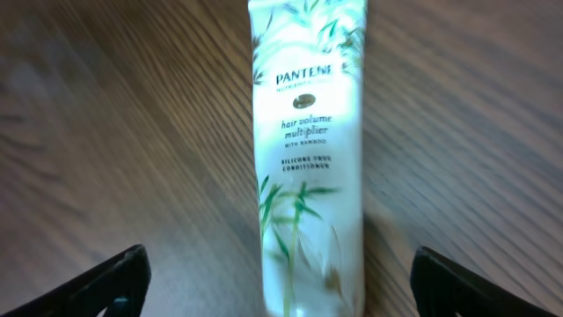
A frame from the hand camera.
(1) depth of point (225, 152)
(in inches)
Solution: around 7.4 in
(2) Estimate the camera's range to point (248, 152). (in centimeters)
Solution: around 18.5 cm
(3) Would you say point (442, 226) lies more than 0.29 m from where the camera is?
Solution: no
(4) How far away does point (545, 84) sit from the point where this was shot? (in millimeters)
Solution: around 156 mm
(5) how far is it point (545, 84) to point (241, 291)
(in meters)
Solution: around 0.211 m
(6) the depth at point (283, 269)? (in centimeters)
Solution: around 13.2 cm
